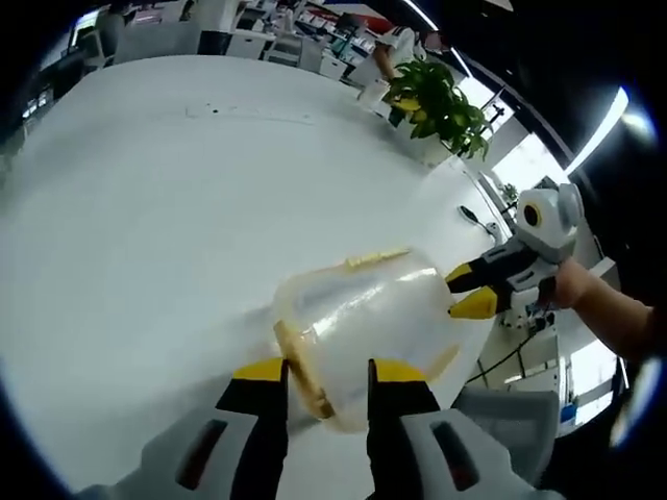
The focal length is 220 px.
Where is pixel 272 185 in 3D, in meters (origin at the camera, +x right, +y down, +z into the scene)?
(-0.074, -0.092, 0.266)

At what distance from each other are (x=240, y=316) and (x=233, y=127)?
301mm

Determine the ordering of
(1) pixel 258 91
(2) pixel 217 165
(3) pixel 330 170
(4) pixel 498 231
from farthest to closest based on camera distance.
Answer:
1. (4) pixel 498 231
2. (1) pixel 258 91
3. (3) pixel 330 170
4. (2) pixel 217 165

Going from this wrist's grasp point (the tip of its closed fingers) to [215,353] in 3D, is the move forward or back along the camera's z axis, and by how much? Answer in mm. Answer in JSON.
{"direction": "forward", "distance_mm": 21}

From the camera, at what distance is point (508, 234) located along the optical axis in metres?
1.06

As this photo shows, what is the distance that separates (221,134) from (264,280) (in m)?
0.24

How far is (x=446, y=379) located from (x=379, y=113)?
986mm

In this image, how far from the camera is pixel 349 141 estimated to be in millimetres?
456

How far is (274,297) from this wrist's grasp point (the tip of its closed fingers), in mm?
84

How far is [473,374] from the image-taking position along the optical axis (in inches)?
59.81

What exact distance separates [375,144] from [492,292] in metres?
0.50

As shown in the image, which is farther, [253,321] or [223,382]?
[253,321]

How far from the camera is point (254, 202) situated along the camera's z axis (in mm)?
239

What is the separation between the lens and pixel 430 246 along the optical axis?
389mm

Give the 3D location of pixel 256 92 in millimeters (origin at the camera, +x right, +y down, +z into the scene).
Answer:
(-177, -402, 402)

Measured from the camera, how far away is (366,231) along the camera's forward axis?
0.31 m

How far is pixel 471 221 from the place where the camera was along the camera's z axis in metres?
0.65

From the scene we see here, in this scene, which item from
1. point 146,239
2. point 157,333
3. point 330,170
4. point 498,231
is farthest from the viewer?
point 498,231

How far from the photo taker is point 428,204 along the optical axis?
49.0 centimetres

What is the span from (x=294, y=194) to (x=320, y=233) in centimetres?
6.6

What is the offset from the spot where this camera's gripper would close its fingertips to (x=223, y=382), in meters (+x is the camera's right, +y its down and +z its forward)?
(-0.080, 0.047, 0.013)

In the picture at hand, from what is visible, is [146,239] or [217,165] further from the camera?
[217,165]

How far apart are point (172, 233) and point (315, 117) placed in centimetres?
43.2

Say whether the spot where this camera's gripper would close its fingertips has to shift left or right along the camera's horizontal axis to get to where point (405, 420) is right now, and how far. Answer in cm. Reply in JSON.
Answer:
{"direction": "right", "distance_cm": 2.6}

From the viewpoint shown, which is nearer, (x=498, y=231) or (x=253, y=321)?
(x=253, y=321)

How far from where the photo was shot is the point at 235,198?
22.8 centimetres

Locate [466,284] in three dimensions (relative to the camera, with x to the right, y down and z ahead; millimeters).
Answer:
(156, 31, 217)
